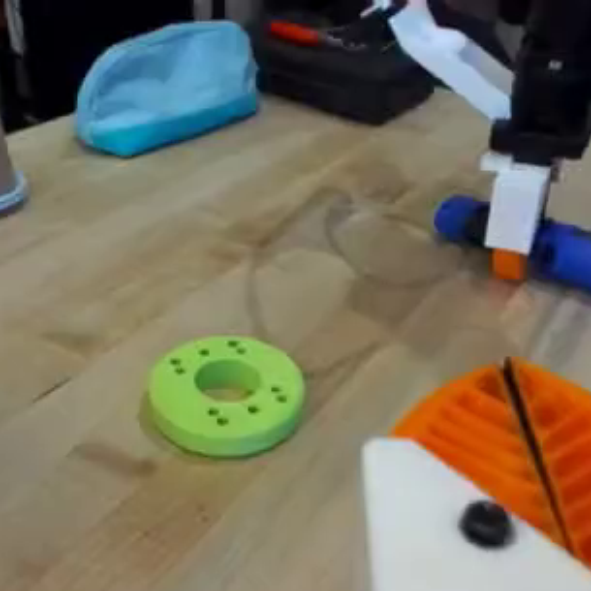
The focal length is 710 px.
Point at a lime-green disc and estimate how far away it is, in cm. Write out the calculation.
Location: (227, 378)
Edges: (148, 397), (303, 397)
Size in the image = 303 - 148 = 155 px
Real size ~ 8.6 cm
Depth = focal length * real size / size in the image = 710 * 8.6 / 155 = 39.4 cm
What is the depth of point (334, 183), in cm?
67.8
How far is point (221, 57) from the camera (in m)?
0.734
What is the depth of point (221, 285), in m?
0.517
